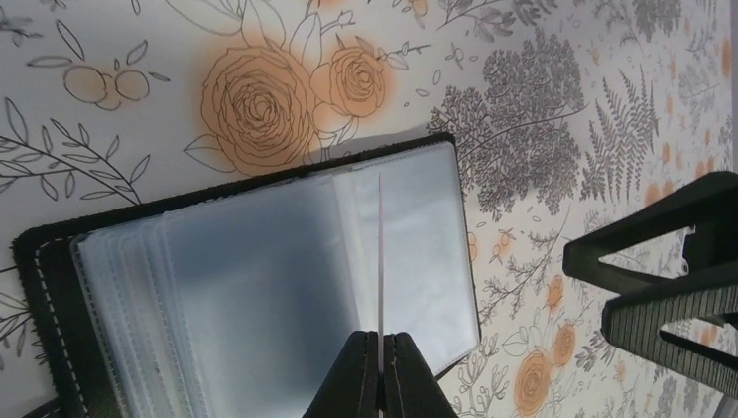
> Tell me how far into the scene the point at column 671, row 410 sits, measured from the camera. Use a full sentence.
Looking through the camera, the point at column 671, row 410 is about 424mm away.
> Tell me how far into the scene the point at column 5, row 324 sits, measured from the camera. Use a full sentence.
Looking through the camera, the point at column 5, row 324 is about 100mm away.
> Tell me how far into the scene the point at column 224, row 280 sits, measured from the camera. Use a full sentence.
Looking through the camera, the point at column 224, row 280 is about 122mm away.
> Tell me how far into the scene the point at column 10, row 10 sits, measured from the camera. Use a full sentence.
Looking through the camera, the point at column 10, row 10 is about 98mm away.
> Tell me how far into the scene the point at column 196, row 410 sits, measured from the camera. Use a full sentence.
Looking through the camera, the point at column 196, row 410 is about 121mm away.
> Tell me how far into the scene the point at column 331, row 310 sits, measured from the camera. Use a full sentence.
Looking through the camera, the point at column 331, row 310 is about 145mm away.
> How far into the scene is the point at column 418, row 243, counting from the camera? Use a full sentence.
The point at column 418, row 243 is at a depth of 172mm.
